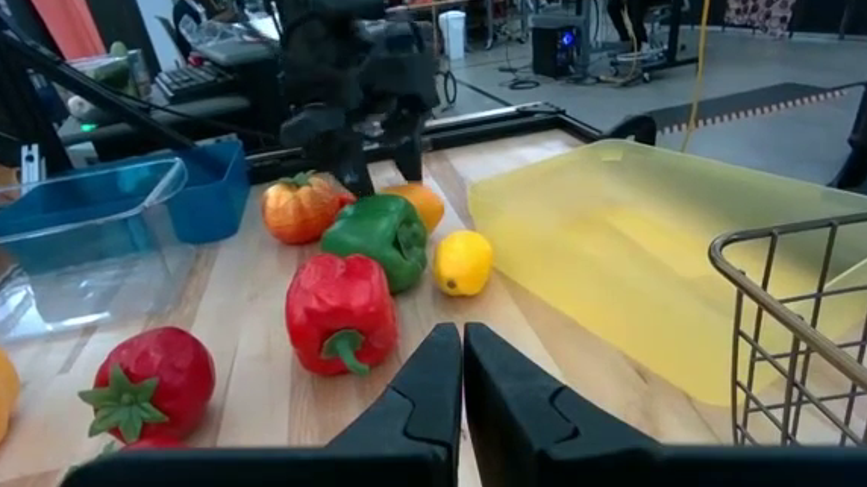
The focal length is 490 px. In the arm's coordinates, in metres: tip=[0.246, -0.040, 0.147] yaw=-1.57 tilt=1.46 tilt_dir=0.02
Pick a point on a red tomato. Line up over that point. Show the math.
Red tomato: pixel (150, 395)
Where the gripper would land: below the image
Error right in the image ~ -0.172 m
Error up in the image ~ 0.119 m
Image right, in the arm's axes = (cos(yaw), sin(yaw)) = (cos(-1.57), sin(-1.57)) = (0.001, -1.000)
Image up, in the arm's axes = (-sin(yaw), cos(yaw)) = (1.000, 0.001)
Move = error right * image right + error up * image up = -0.172 * (0.001, -1.000) + 0.119 * (1.000, 0.001) = (0.119, 0.172) m
Target = tip + move = (0.246, -0.040) + (0.119, 0.172) = (0.365, 0.132) m
Length of the move = sqrt(0.119**2 + 0.172**2) = 0.209 m
Lined up before the move (within 0.02 m)? 0.209 >= 0.02, so no
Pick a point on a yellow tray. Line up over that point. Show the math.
Yellow tray: pixel (600, 222)
Where the gripper would land: below the image
Error right in the image ~ 0.153 m
Error up in the image ~ 0.357 m
Image right, in the arm's axes = (cos(yaw), sin(yaw)) = (cos(-1.57), sin(-1.57)) = (0.001, -1.000)
Image up, in the arm's axes = (-sin(yaw), cos(yaw)) = (1.000, 0.001)
Move = error right * image right + error up * image up = 0.153 * (0.001, -1.000) + 0.357 * (1.000, 0.001) = (0.357, -0.153) m
Target = tip + move = (0.246, -0.040) + (0.357, -0.153) = (0.603, -0.193) m
Length of the move = sqrt(0.357**2 + (-0.153)**2) = 0.388 m
Lined up before the move (within 0.02 m)? 0.388 >= 0.02, so no
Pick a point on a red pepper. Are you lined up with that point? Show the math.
Red pepper: pixel (341, 326)
Where the gripper would land: below the image
Error right in the image ~ -0.070 m
Error up in the image ~ 0.165 m
Image right, in the arm's axes = (cos(yaw), sin(yaw)) = (cos(-1.57), sin(-1.57)) = (0.001, -1.000)
Image up, in the arm's axes = (-sin(yaw), cos(yaw)) = (1.000, 0.001)
Move = error right * image right + error up * image up = -0.070 * (0.001, -1.000) + 0.165 * (1.000, 0.001) = (0.165, 0.070) m
Target = tip + move = (0.246, -0.040) + (0.165, 0.070) = (0.411, 0.030) m
Length of the move = sqrt(0.165**2 + 0.070**2) = 0.179 m
Lined up (within 0.02 m)? 0.179 >= 0.02, so no
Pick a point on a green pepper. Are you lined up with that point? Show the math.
Green pepper: pixel (379, 231)
Where the gripper would land: below the image
Error right in the image ~ -0.050 m
Error up in the image ~ 0.264 m
Image right, in the arm's axes = (cos(yaw), sin(yaw)) = (cos(-1.57), sin(-1.57)) = (0.001, -1.000)
Image up, in the arm's axes = (-sin(yaw), cos(yaw)) = (1.000, 0.001)
Move = error right * image right + error up * image up = -0.050 * (0.001, -1.000) + 0.264 * (1.000, 0.001) = (0.264, 0.050) m
Target = tip + move = (0.246, -0.040) + (0.264, 0.050) = (0.510, 0.010) m
Length of the move = sqrt(0.264**2 + 0.050**2) = 0.269 m
Lined up (within 0.02 m)? 0.269 >= 0.02, so no
